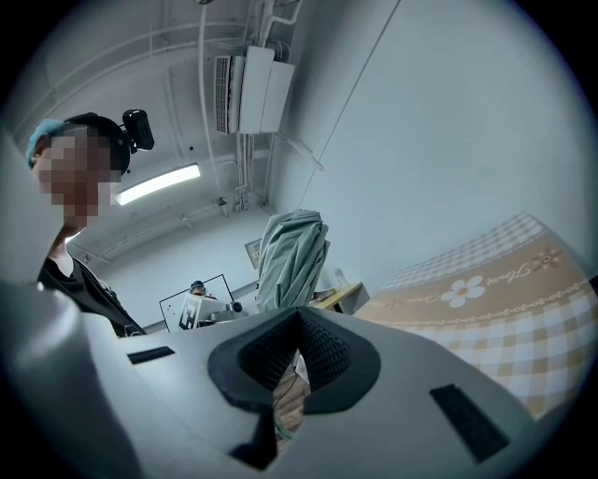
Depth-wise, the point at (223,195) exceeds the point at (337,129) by 1.4 m.
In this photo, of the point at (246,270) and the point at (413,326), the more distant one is the point at (246,270).
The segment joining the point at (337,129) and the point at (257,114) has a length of 0.9 m.
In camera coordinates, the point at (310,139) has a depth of 1.5 m.
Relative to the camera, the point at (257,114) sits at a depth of 1.3 m.
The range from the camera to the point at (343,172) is 1.3 m.
